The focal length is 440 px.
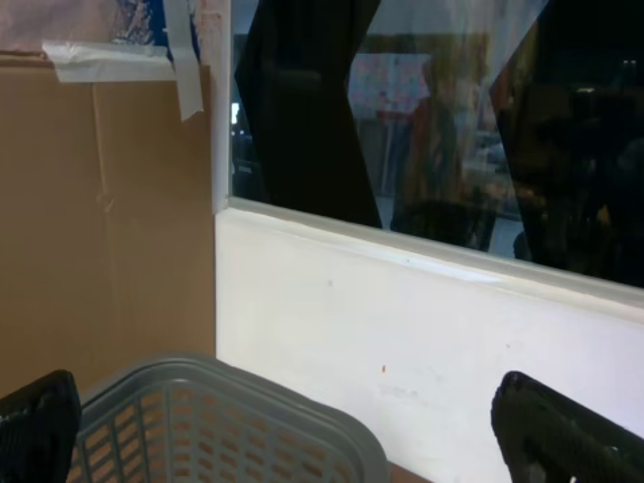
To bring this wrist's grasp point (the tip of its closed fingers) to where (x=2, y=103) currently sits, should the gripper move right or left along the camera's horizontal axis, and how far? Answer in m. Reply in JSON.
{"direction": "left", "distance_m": 0.332}

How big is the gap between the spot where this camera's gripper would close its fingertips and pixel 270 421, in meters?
0.396

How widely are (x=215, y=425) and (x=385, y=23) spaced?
0.574 m

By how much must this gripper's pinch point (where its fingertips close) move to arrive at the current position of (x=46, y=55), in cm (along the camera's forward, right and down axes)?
(36.8, -30.2, -24.4)

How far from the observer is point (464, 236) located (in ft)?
2.104

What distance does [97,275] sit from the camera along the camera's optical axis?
1.920 ft

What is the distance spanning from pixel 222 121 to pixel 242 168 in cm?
9.3

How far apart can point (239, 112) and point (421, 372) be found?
1.746 ft

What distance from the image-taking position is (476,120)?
1.953 ft

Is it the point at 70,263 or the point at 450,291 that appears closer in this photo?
the point at 70,263

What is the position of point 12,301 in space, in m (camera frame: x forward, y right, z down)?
(0.487, -0.370, 0.072)

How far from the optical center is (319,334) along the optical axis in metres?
0.745

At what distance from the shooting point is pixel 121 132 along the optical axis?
57.2 cm

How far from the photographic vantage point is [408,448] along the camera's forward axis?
720 mm

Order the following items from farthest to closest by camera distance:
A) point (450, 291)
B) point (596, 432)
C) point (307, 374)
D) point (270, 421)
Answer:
1. point (307, 374)
2. point (450, 291)
3. point (270, 421)
4. point (596, 432)

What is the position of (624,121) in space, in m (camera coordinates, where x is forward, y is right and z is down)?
(0.524, 0.343, -0.137)

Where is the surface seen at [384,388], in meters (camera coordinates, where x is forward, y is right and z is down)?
(0.712, 0.099, 0.237)

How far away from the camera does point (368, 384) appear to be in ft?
2.375

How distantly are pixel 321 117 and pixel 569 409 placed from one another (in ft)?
2.181

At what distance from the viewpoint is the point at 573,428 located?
0.072m

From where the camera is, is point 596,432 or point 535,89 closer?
point 596,432

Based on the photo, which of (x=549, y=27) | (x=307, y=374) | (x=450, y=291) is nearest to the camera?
(x=549, y=27)

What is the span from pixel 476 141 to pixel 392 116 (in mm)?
124

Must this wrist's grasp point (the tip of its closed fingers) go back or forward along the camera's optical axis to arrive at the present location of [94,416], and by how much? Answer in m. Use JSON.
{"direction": "forward", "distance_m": 0.327}

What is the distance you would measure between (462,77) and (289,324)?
0.472 metres

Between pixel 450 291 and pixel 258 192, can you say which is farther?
pixel 258 192

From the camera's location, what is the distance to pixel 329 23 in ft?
2.150
